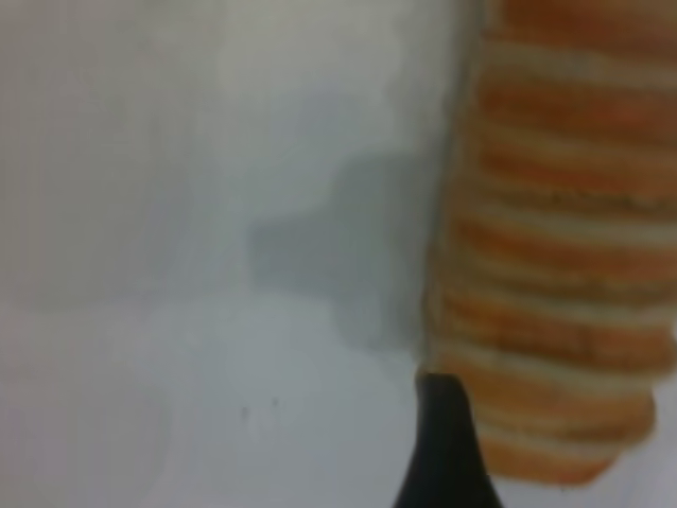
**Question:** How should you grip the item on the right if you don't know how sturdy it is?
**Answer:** Gently, across its narrower width.

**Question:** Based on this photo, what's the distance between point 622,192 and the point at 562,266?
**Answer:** About 1.9 cm

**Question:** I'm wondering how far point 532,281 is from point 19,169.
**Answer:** About 12.9 cm

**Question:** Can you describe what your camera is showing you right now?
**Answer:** The view is blurry, showing a pale greyish-white surface with a soft shadow on it. On the right is a long object with orange and tan stripes, running out of the top of the view. A dark shape, probably part of my gripper, pokes in from the bottom edge.

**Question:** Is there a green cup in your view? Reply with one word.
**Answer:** No

